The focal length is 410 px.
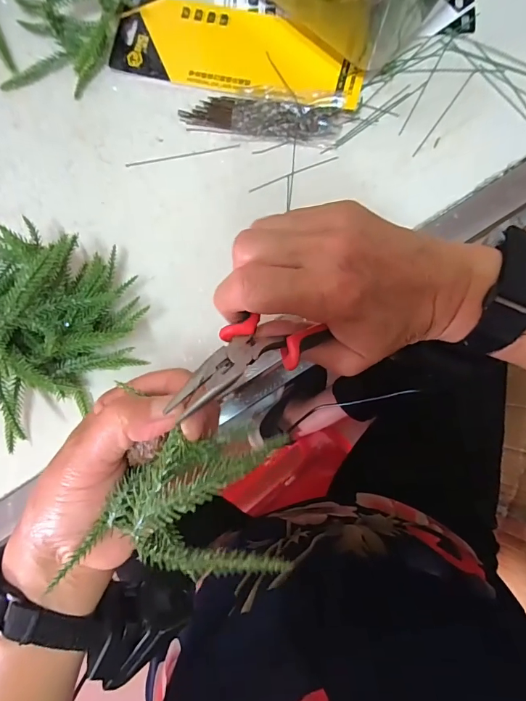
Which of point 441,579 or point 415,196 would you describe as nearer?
point 441,579

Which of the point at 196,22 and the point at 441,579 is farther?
the point at 196,22

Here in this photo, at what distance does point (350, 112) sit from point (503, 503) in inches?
23.01

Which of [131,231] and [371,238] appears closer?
[371,238]

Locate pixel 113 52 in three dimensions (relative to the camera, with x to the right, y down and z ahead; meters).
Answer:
(-0.133, -0.262, 0.372)

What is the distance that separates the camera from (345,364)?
218mm

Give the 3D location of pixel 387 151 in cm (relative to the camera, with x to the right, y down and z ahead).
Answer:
(10.2, -16.3, 35.2)

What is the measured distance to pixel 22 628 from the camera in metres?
0.19

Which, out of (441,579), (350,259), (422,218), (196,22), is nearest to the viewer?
(350,259)

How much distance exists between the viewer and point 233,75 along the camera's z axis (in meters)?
0.37

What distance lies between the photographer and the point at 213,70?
370mm

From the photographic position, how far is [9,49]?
381mm

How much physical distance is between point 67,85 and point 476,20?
35.5cm

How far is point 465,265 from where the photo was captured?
22.1 centimetres

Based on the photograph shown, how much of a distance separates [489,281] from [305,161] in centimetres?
20.2

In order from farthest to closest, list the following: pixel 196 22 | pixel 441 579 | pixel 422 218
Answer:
pixel 196 22, pixel 422 218, pixel 441 579

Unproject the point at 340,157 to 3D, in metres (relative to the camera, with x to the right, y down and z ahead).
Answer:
(0.064, -0.160, 0.354)

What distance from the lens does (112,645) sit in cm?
19.3

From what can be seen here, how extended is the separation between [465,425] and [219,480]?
0.46 meters

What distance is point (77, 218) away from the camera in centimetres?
36.1

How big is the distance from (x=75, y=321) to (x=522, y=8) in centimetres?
44.2

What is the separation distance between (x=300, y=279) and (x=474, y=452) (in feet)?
1.44

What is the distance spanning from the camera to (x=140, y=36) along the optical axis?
1.236 ft
